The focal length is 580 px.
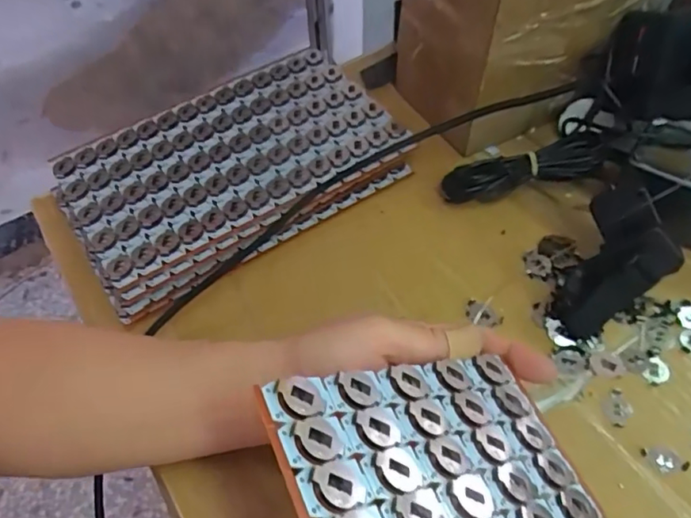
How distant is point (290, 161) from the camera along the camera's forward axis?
440 mm

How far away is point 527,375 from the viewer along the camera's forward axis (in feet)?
1.022

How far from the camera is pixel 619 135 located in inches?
16.67

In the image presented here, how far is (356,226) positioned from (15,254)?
121.6 centimetres

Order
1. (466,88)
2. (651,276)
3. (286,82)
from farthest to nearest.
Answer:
(286,82) > (466,88) > (651,276)

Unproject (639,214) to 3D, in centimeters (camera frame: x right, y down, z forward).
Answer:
(17.7, -2.7, 36.0)

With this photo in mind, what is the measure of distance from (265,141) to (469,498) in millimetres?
311

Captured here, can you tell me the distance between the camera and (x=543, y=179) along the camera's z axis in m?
0.443

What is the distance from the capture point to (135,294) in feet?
1.256

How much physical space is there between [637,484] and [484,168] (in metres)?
0.231

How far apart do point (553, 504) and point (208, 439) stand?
0.170 m

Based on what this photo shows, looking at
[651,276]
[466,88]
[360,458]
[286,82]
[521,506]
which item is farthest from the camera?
[286,82]

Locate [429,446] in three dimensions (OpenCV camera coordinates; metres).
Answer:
(0.035, 0.078, 0.240)

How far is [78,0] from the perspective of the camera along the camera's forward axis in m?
2.096

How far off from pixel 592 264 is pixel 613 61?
0.150 m

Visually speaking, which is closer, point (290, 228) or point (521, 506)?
point (521, 506)

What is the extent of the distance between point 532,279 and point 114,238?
0.291 meters

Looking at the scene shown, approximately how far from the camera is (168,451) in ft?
1.010

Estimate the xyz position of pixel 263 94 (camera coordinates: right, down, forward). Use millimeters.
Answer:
(-70, -139, 491)

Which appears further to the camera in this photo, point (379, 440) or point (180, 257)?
point (180, 257)

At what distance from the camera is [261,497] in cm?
31.9

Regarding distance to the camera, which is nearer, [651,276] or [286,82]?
[651,276]

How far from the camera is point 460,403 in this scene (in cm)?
26.8
